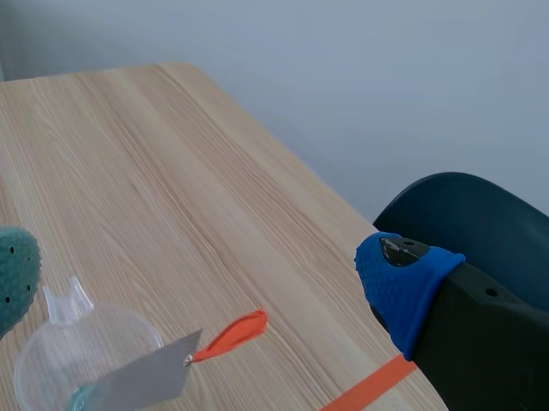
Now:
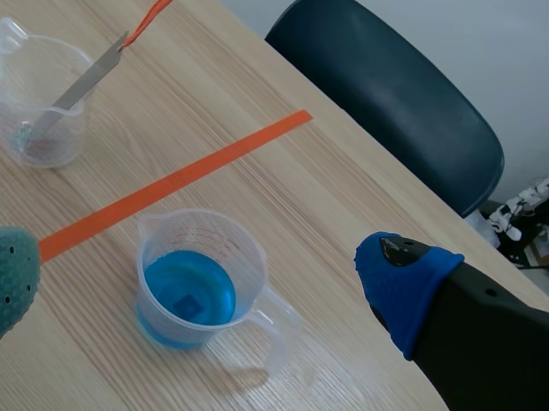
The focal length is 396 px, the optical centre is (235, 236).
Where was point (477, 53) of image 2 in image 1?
out of view
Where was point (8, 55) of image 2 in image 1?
[69, 328]
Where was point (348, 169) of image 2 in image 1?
out of view
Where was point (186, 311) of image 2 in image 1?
out of view
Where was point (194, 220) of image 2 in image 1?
out of view
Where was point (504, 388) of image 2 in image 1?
on the gripper
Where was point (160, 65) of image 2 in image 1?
[253, 280]
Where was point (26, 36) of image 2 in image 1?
[91, 304]
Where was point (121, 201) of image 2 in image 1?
out of view
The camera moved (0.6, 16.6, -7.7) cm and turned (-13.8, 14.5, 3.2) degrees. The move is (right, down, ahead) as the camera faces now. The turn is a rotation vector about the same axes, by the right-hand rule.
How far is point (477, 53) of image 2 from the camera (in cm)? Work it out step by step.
Match in image 1: out of view, so can't triangulate
Estimated depth ≈ 120.7 cm
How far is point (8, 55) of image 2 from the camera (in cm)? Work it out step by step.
Match in image 1: (69, 328)
Lens distortion: small
Without the rotation = (69, 328) rotated by (13.8, -14.5, -3.2) degrees = (-54, 250)
Shift in y = 250 - 55 = 195 px
Pixels from centre = 250 - 236 = 14 px
Depth = (focal length · move down - pixels from centre · move ahead) / shift = (396 · 16.6 - 14 · (-7.7)) / 195 = (6573.6 - (-107.8)) / 195 = 6681.4 / 195 = 34.3 cm
